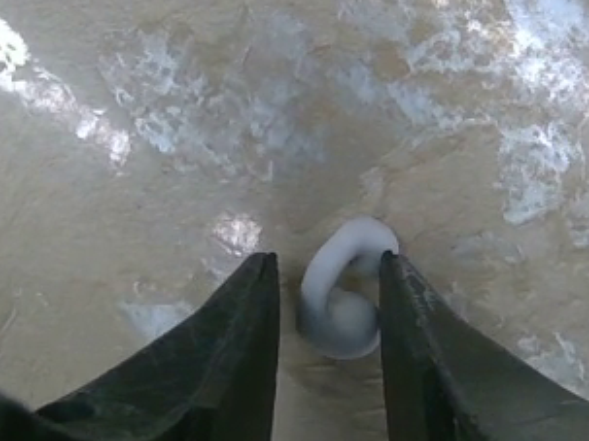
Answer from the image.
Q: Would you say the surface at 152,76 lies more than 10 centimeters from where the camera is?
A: yes
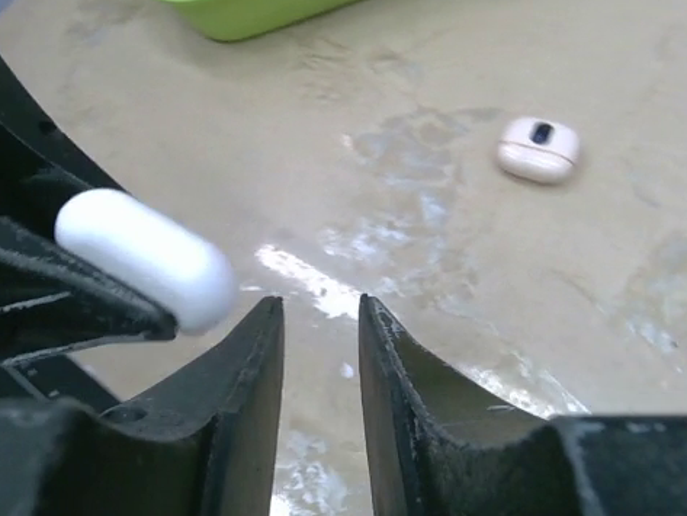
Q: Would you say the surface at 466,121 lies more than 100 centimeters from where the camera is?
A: no
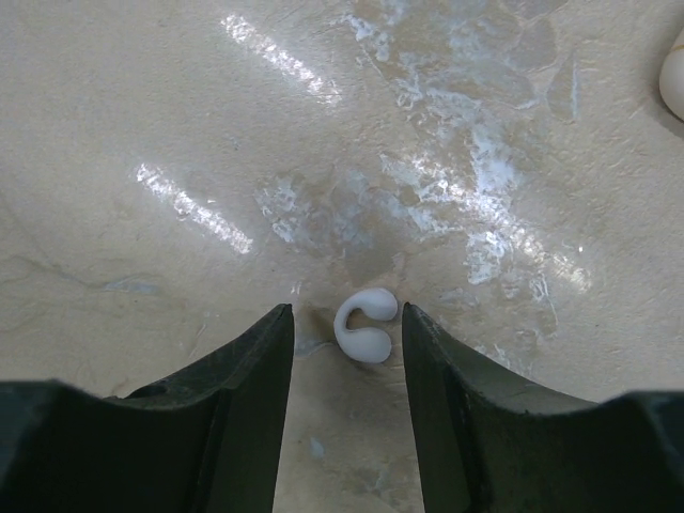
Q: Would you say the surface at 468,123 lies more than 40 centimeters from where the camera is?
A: no
